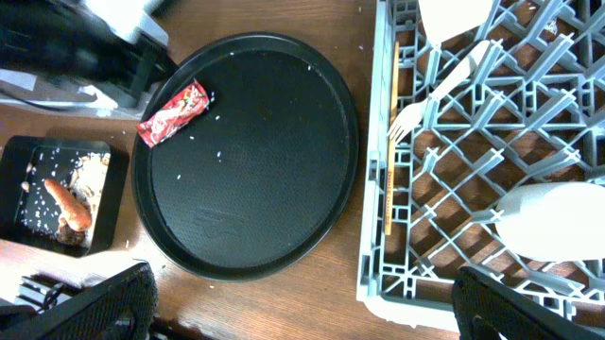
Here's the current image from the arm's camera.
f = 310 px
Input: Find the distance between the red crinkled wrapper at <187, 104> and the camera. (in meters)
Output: 0.474
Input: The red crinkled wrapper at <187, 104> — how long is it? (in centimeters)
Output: 12.3
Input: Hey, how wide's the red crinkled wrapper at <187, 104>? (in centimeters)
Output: 4.2
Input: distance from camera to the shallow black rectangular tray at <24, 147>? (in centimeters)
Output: 58.1
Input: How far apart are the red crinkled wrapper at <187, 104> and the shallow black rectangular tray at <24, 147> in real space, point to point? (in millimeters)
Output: 374
